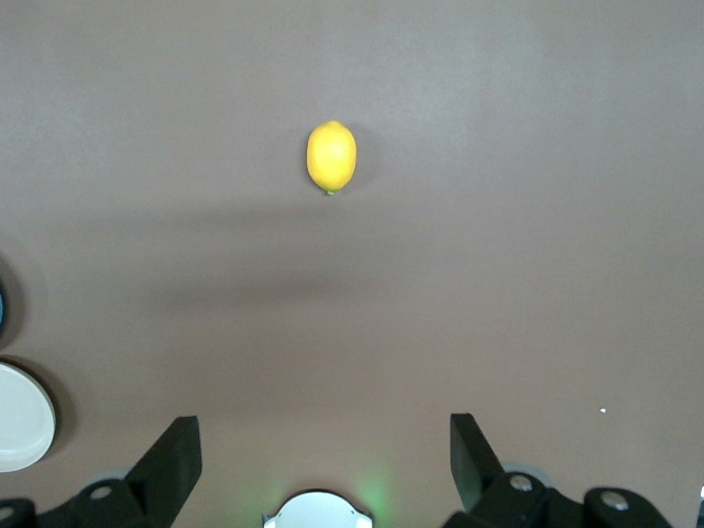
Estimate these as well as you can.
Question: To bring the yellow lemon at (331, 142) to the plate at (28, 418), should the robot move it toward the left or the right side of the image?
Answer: left

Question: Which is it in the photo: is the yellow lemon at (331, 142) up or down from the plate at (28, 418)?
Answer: up

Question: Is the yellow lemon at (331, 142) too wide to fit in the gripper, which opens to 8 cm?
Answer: no

